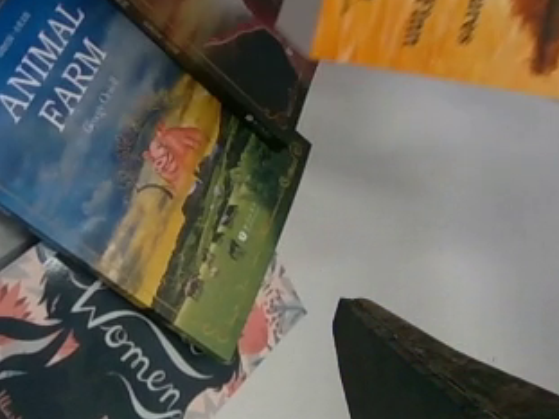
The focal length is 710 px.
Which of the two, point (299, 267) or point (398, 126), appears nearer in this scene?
point (299, 267)

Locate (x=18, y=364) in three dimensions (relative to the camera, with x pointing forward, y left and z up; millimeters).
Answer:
(286, 111, -66)

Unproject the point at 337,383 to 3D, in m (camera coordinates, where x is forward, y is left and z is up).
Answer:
(0.474, -0.037, -0.116)

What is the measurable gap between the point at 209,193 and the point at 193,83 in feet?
0.20

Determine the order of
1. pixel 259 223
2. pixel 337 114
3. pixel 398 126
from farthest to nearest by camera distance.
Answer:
pixel 398 126, pixel 337 114, pixel 259 223

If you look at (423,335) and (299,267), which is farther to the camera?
(299,267)

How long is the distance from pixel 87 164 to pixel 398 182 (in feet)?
0.96

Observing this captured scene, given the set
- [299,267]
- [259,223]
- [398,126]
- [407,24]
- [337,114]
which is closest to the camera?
[407,24]

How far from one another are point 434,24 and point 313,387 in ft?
0.84

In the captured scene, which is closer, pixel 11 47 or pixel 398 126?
pixel 11 47

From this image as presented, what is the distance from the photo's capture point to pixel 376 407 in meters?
0.13

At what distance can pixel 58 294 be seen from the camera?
0.30 metres

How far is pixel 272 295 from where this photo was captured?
1.329ft

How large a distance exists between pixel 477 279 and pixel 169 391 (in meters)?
0.36

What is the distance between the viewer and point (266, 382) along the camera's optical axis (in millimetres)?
425

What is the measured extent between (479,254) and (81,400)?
41.6 centimetres

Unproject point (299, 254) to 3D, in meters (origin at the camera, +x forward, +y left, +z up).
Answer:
(0.459, -0.012, -0.029)

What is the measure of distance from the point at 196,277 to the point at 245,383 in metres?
0.10

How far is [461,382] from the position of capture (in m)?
0.10

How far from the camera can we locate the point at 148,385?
33.4 cm

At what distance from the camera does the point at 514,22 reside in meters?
0.30

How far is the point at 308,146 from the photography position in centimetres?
42.2

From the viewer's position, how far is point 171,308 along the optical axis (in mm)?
334
